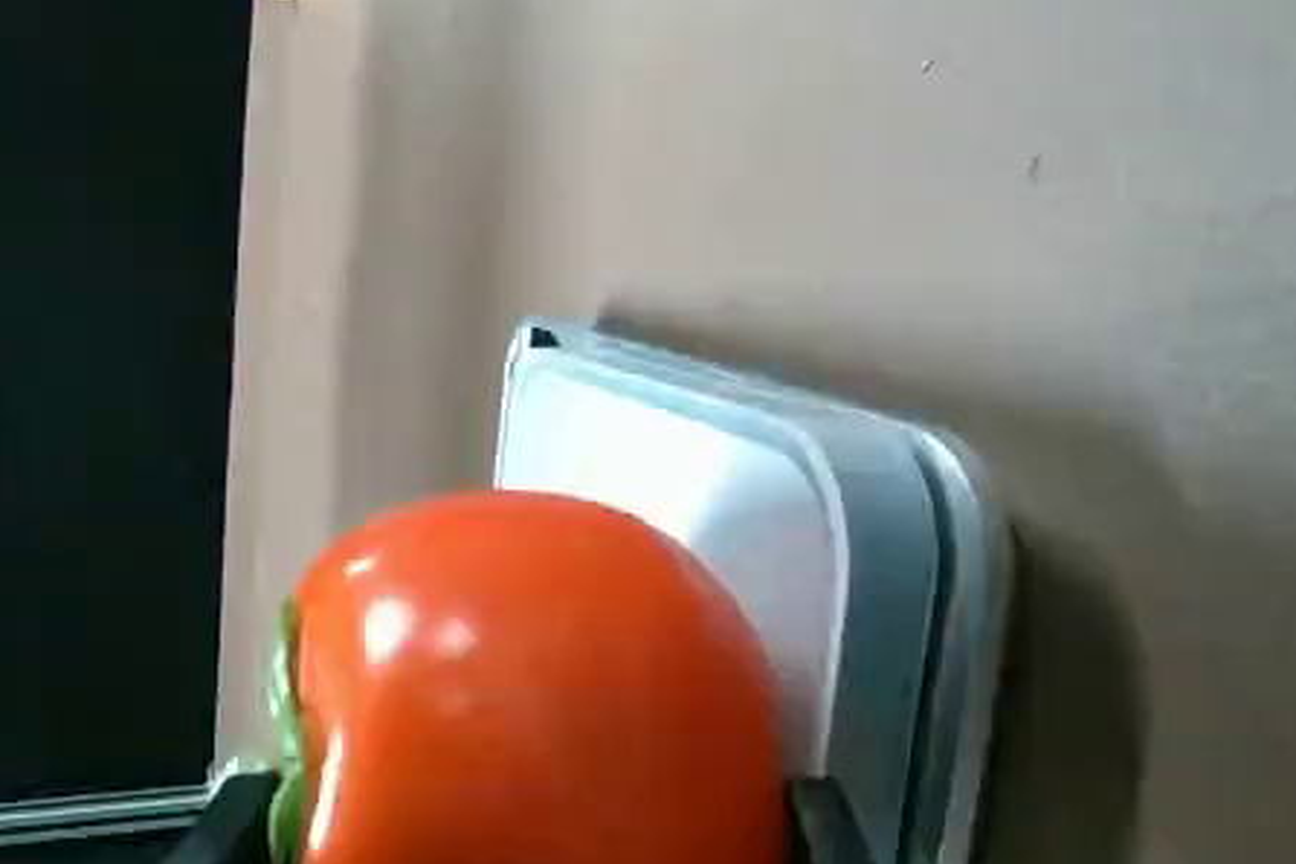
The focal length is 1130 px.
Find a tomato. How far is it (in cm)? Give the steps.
Pixel: (543, 850)
Opposite edges: (305, 797), (781, 797)
Size in the image = 781 − 305 = 476 px
True size ≈ 5.3 cm
Distance from the camera = focal length × true size ÷ size in the image = 1130 × 5.3 ÷ 476 = 12.6 cm
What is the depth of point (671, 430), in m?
0.185
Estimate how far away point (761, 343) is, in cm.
23.3
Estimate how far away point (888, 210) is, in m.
0.196
